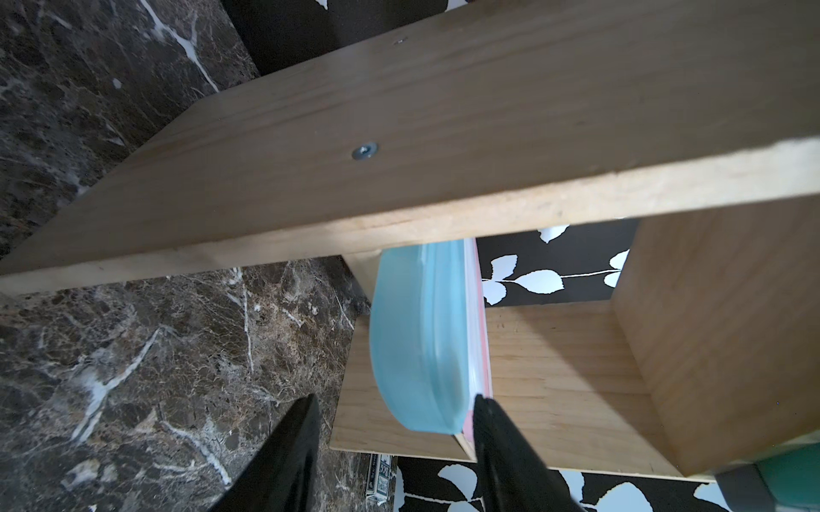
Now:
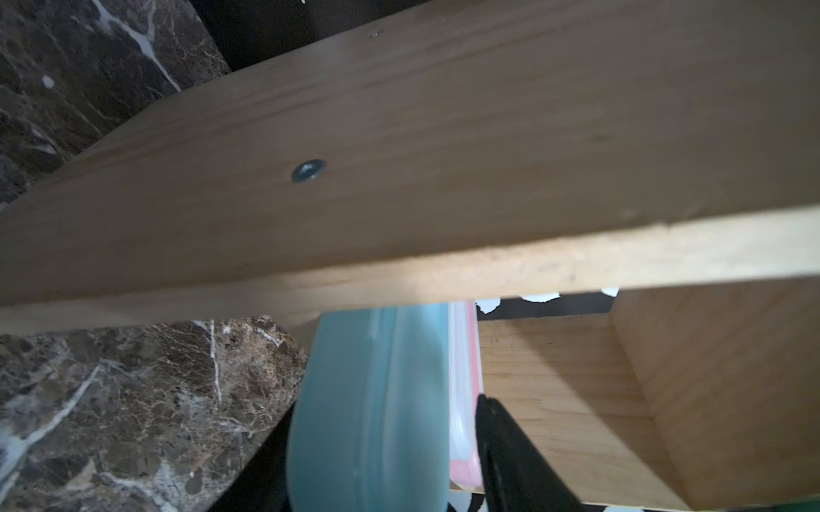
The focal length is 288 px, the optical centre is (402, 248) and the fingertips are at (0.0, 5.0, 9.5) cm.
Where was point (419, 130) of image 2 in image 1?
[449, 120]
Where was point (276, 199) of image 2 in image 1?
[342, 172]
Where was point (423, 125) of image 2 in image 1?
[452, 116]
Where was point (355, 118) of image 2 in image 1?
[396, 112]
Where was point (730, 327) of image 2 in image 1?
[716, 301]
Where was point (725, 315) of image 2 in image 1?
[711, 291]
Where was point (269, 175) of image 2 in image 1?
[331, 156]
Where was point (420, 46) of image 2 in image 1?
[443, 53]
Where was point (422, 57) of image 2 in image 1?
[444, 63]
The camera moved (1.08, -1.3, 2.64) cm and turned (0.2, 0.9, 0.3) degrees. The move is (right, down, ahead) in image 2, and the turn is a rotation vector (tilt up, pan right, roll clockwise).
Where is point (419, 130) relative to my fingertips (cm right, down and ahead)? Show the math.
Same point in image 1: (449, 120)
Lens distortion: small
Corrected for the turn = (449, 120) rotated by (-0.2, -0.9, -0.3) degrees = (444, 121)
Parallax in x = 444 - 419 = 25 px
Pixels from centre = 444 - 402 = 42 px
Depth = (focal length · move right - pixels from centre · move ahead) / parallax = (288 · 1.08 - 42 · 2.64) / 25 = (311.04 - 110.88) / 25 = 200.16 / 25 = 8.0 cm
Right of the camera ≈ 0.5 cm
Down from the camera ≈ -3.1 cm
Offset = (right, down, depth) - fingertips = (0.5, -3.1, 8.0) - (0.0, 5.0, 9.5) = (0.5, -8.1, -1.5) cm
Between the fingers? no
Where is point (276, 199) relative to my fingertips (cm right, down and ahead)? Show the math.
Same point in image 1: (342, 172)
Lens distortion: small
Corrected for the turn = (342, 172) rotated by (-0.2, -0.9, -0.3) degrees = (337, 173)
Parallax in x = 337 - 276 = 61 px
Pixels from centre = 337 - 402 = -65 px
Depth = (focal length · move right - pixels from centre · move ahead) / parallax = (288 · 1.08 - (-65) · 2.64) / 61 = (311.04 - (-171.6)) / 61 = 482.64 / 61 = 7.9 cm
Right of the camera = (x - centre x) · depth / focal length = (276 - 402) · 7.9 / 288 = -3.5 cm
Down from the camera = (y - centre y) · depth / focal length = (199 - 248) · 7.9 / 288 = -1.3 cm
Offset = (right, down, depth) - fingertips = (-3.5, -1.3, 7.9) - (0.0, 5.0, 9.5) = (-3.5, -6.3, -1.6) cm
Between the fingers? no
